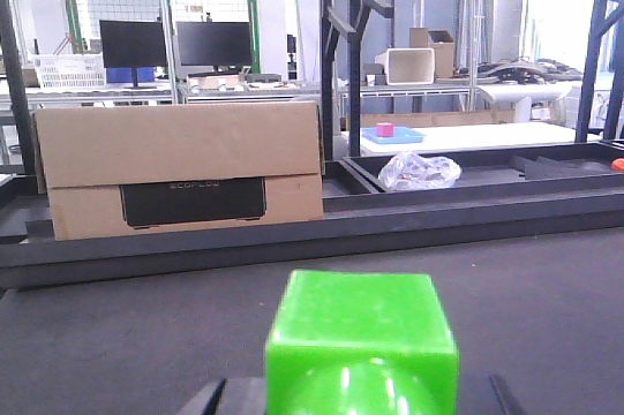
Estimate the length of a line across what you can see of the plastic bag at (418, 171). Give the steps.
Physical size: about 24.7 cm
Edges: (381, 171), (460, 171)
Apparent size = 460 - 381 = 79 px
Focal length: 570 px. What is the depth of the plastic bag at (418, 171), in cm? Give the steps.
Depth = focal length * physical size / apparent size = 570 * 24.7 / 79 = 178.2 cm
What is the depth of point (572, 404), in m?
0.635
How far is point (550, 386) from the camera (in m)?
0.665
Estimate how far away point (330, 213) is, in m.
1.173
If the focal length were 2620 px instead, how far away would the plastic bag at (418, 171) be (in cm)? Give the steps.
Depth = focal length * physical size / apparent size = 2620 * 24.7 / 79 = 819.2 cm
